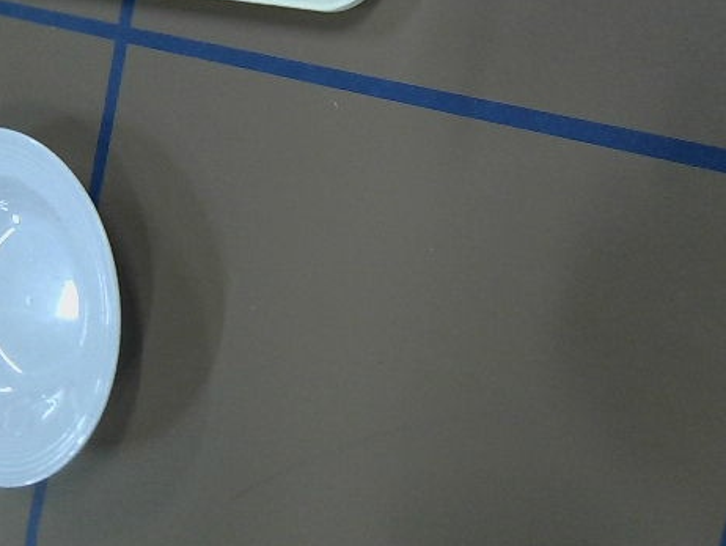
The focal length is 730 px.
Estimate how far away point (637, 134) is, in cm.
32.2
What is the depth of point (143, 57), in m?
0.44
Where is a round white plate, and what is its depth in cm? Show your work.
Location: (2, 304)
Opposite edges: (8, 129), (8, 486)
Size in the image = 486 - 129 = 357 px
True size ~ 21.9 cm
Distance = focal length * true size / size in the image = 730 * 21.9 / 357 = 44.8 cm
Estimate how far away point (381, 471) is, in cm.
37.8
